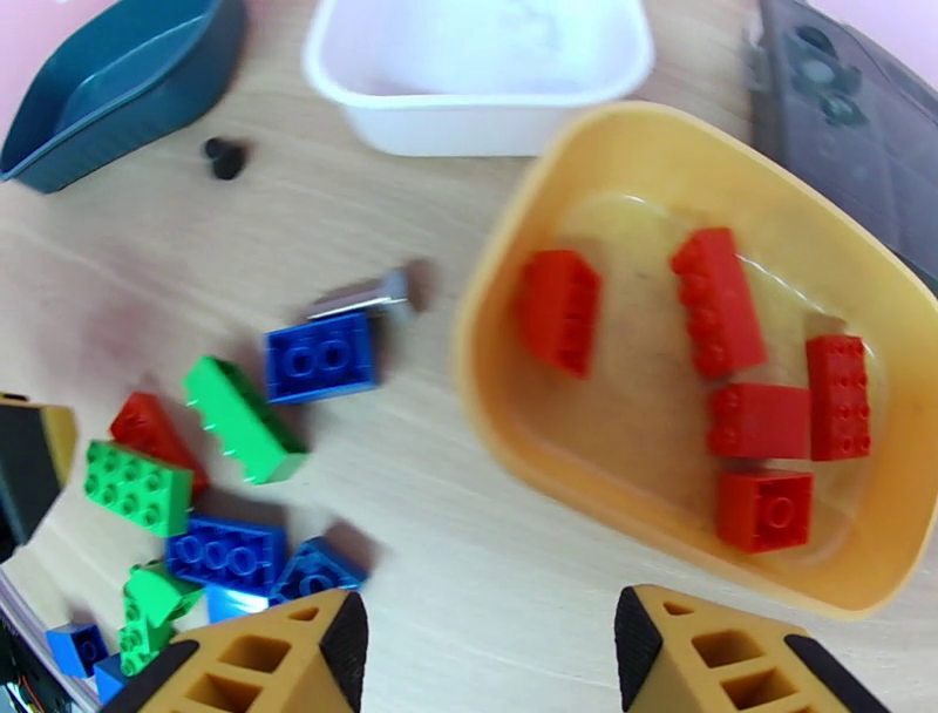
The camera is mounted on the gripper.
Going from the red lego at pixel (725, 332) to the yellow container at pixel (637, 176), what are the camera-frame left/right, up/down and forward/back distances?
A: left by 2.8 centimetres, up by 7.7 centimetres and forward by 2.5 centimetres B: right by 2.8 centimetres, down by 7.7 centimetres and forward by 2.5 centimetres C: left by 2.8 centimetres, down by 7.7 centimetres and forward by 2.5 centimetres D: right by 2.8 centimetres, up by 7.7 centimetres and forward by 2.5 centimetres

A

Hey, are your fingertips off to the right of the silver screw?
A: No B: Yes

B

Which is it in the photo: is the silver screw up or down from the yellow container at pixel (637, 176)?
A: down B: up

A

